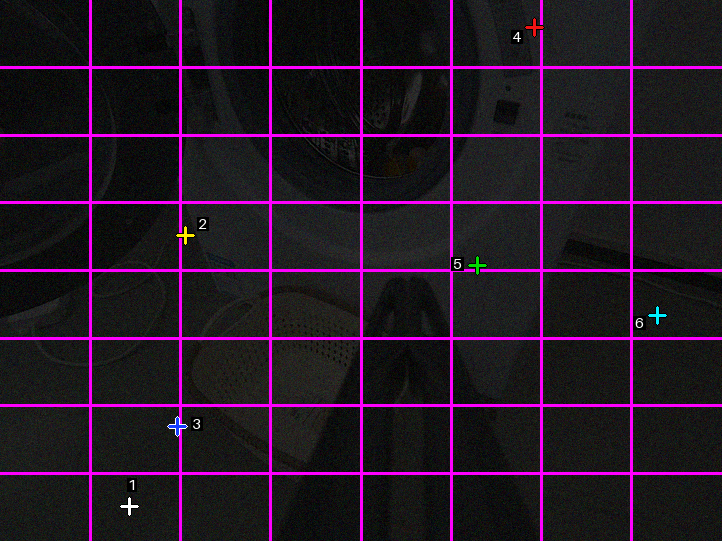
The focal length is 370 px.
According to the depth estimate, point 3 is 24.9 in from the camera.
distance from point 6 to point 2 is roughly 48.0 in
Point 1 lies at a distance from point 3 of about 4.8 in.
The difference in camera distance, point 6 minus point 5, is 12.2 in.
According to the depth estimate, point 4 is 12.0 in from the camera.
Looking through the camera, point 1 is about 21.3 in away.
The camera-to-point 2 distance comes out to 42.0 in.
